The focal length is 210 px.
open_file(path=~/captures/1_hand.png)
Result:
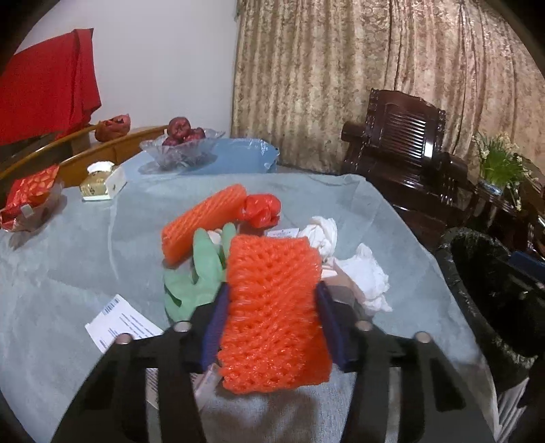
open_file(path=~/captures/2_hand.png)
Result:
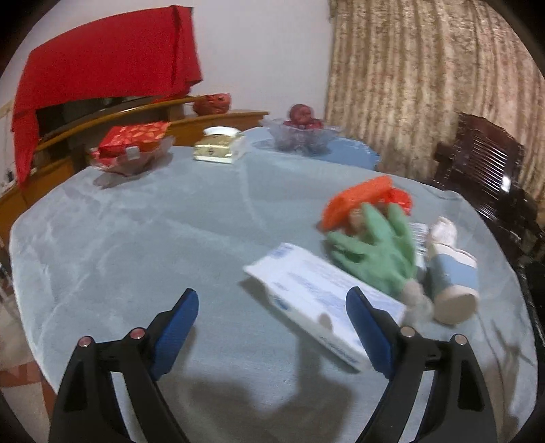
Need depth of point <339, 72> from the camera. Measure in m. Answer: roughly 1.789 m
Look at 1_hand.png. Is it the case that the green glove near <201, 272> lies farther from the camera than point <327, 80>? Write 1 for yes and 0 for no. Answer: 0
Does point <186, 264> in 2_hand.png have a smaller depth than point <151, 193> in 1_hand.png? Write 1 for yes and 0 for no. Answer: 1
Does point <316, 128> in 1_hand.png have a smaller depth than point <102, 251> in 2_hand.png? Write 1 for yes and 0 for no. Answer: 0
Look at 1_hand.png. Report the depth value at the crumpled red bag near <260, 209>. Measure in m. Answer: roughly 0.279 m
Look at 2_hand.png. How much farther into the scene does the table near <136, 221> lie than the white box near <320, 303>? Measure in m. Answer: roughly 0.126 m
